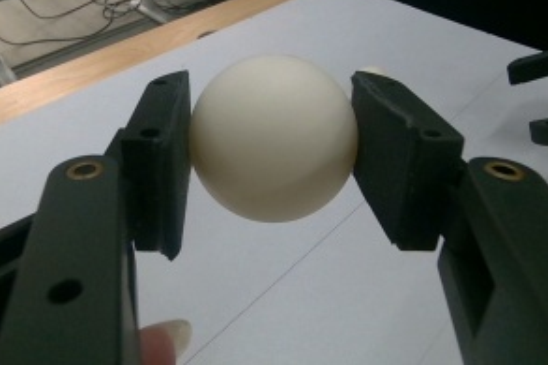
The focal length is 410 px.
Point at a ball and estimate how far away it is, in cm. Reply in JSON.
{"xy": [274, 126], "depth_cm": 9.9}
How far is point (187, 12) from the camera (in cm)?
211.1
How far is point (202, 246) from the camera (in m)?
0.291
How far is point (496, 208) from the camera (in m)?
0.066
